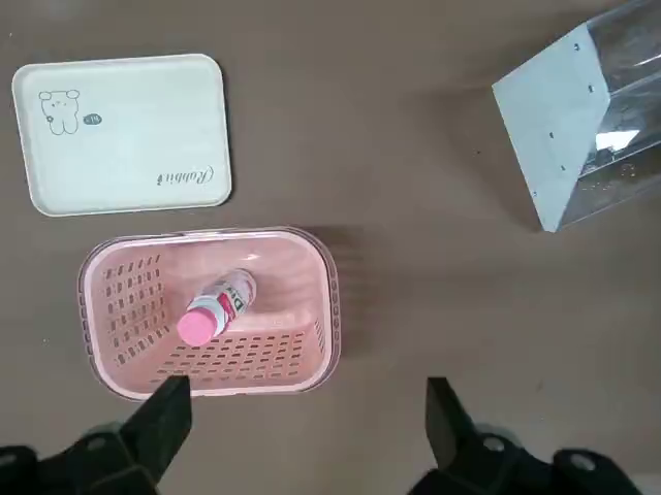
What's the end-to-end length of the pink basket near column 138, row 283?
Answer:
~29.8 centimetres
will need to grip the pink basket near column 138, row 283, how wide is it
Answer:
~20.0 centimetres
Tell me how wide the pink cap near column 196, row 327 is.
Answer:
~4.1 centimetres
How much distance lies between the pink cap near column 196, row 327 and the bottle near column 225, row 299, point to point?
Answer:
~6.0 centimetres
